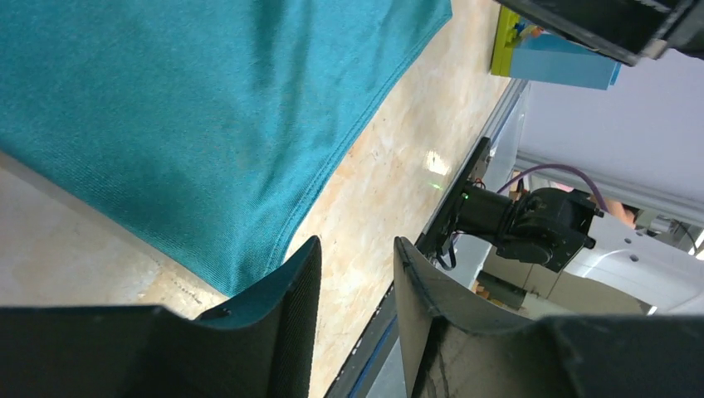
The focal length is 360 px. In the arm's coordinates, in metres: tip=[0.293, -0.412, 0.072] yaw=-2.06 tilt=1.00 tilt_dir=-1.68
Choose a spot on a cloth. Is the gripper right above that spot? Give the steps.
Cloth: pixel (189, 105)
Where the gripper would land: (268, 206)
Gap right in the picture ≈ -0.030 m
Gap up in the picture ≈ 0.058 m
Picture right, in the arm's axes = (cos(yaw), sin(yaw)) = (cos(-2.06), sin(-2.06)) = (-0.470, -0.883)
Picture up, in the arm's axes = (-sin(yaw), cos(yaw)) = (0.883, -0.470)
Move = gap right × picture right + gap up × picture up = -0.030 × (-0.470, -0.883) + 0.058 × (0.883, -0.470) = (0.065, -0.001) m
Target = tip + move = (0.293, -0.412) + (0.065, -0.001) = (0.358, -0.413) m
Length of the move = √(0.065² + (-0.001)²) = 0.065 m
Lined up (within 0.02 m)? 0.065 ≥ 0.02, so no
